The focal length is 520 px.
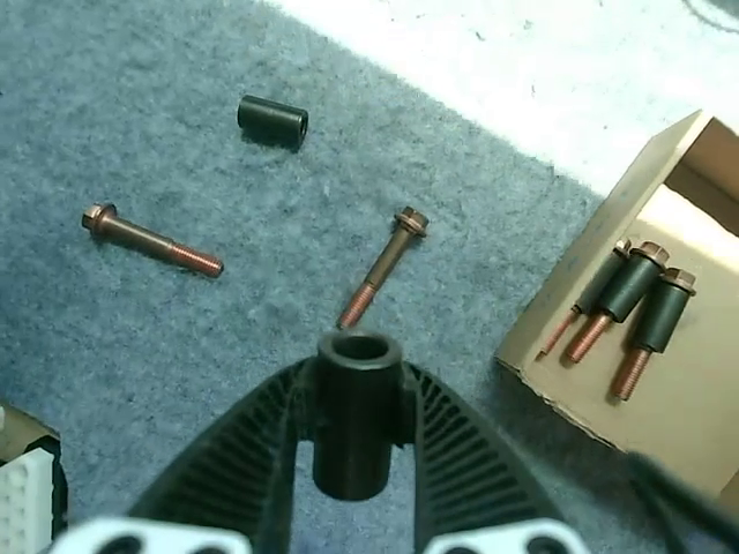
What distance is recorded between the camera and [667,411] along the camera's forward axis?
11.32 inches

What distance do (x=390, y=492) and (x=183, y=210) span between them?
0.632 ft

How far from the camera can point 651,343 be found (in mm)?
272

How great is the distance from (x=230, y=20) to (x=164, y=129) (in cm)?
7.2

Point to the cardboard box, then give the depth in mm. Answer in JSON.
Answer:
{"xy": [700, 368], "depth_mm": 289}

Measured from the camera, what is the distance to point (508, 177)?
29.3cm

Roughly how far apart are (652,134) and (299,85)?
0.201 m

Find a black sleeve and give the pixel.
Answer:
[358,421]

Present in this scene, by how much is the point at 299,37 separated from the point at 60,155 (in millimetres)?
148

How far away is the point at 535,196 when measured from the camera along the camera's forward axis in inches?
11.53

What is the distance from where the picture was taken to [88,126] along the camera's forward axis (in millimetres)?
290

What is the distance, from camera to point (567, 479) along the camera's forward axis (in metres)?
0.287

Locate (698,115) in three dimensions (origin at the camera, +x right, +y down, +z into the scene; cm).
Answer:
(14.9, -7.6, 24.7)

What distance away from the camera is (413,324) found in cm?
28.9

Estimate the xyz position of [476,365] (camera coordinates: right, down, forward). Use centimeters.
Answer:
(5.2, 4.9, 28.8)

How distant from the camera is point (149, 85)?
0.291 m
